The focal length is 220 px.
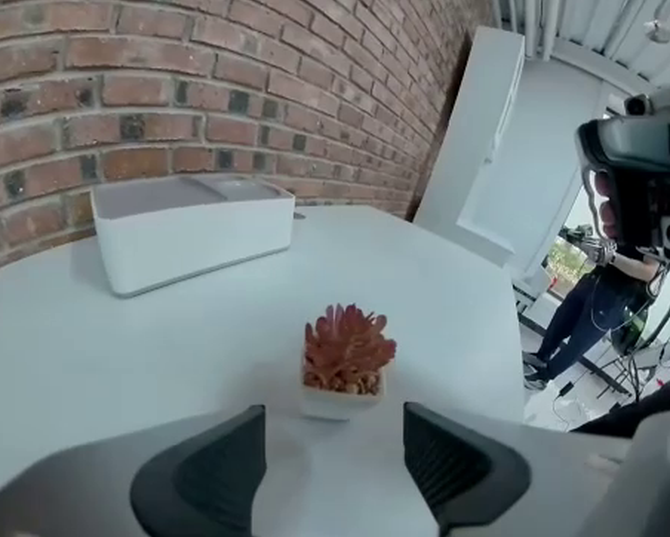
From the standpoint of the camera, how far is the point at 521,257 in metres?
1.929

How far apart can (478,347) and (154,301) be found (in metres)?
0.383

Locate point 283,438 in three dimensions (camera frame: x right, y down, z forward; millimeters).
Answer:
(-35, 112, 121)

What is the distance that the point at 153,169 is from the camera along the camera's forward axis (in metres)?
0.315

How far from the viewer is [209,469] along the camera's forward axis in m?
0.043

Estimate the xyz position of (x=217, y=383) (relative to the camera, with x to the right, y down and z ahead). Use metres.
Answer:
(-0.091, 0.085, 0.145)

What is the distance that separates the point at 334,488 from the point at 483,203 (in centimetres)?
258.0

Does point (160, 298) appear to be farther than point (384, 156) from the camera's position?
No

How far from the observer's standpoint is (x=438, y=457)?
0.057 metres

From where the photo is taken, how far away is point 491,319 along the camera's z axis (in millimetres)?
320

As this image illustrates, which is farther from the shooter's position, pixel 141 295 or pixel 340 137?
pixel 340 137

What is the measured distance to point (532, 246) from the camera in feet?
6.057

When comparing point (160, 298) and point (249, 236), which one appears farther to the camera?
point (249, 236)

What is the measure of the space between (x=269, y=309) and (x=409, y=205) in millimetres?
1309

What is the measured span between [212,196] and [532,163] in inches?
105.43

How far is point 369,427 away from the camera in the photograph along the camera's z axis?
0.139 meters

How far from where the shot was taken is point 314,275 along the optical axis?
0.315 metres
